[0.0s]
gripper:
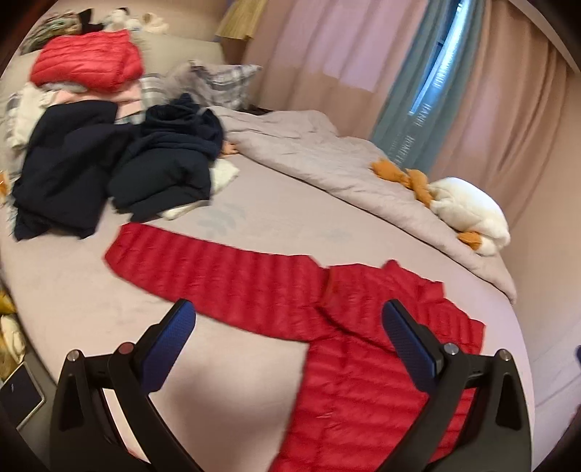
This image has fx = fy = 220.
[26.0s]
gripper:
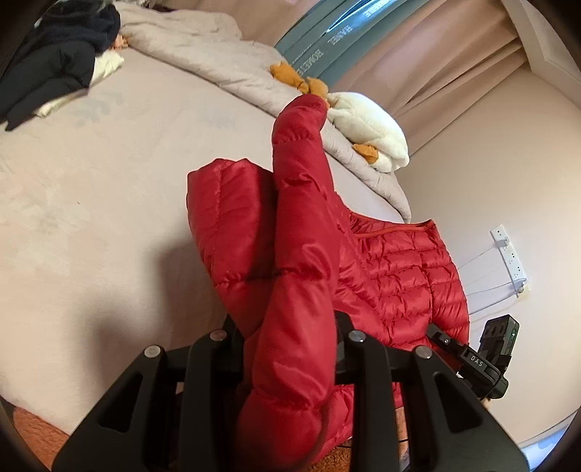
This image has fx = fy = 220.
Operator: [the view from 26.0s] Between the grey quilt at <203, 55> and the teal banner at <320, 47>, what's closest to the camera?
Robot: the grey quilt
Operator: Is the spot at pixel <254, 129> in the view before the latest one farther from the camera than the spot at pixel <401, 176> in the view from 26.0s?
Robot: no
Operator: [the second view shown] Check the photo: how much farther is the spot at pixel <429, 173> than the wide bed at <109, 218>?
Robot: 1163 millimetres
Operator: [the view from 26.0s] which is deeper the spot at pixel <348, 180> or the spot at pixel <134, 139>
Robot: the spot at pixel <348, 180>
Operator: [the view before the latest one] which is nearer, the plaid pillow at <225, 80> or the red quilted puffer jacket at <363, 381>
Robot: the red quilted puffer jacket
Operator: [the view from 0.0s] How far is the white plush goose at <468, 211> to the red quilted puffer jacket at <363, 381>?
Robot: 828 millimetres
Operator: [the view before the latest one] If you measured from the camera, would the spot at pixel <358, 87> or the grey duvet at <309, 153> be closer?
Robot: the grey duvet at <309, 153>
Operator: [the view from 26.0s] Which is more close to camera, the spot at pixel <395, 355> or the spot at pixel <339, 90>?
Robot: the spot at pixel <395, 355>
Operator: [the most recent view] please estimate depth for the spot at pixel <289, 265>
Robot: 75 millimetres
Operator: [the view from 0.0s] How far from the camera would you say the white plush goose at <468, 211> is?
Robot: 697 millimetres
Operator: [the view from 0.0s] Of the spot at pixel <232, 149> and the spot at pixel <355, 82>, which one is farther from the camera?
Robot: the spot at pixel <355, 82>
